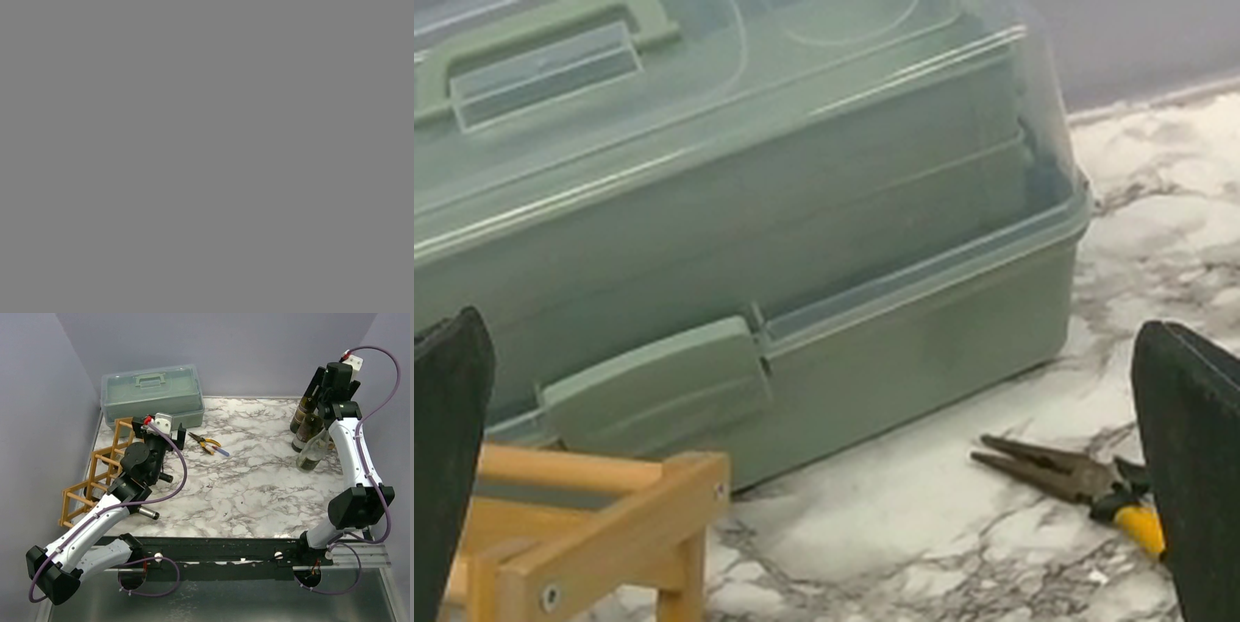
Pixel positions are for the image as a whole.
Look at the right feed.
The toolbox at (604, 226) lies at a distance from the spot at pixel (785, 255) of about 7.9 centimetres.
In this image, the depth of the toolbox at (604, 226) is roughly 42.8 centimetres.
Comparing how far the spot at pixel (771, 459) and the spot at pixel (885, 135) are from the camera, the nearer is the spot at pixel (885, 135).
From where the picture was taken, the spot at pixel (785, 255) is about 46.5 centimetres away.
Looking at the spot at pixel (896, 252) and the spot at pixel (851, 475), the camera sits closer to the spot at pixel (896, 252).
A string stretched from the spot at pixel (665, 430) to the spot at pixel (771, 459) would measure 8.1 centimetres.
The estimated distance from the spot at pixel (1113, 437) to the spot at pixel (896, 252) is 15.3 centimetres.
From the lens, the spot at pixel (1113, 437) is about 54.3 centimetres away.
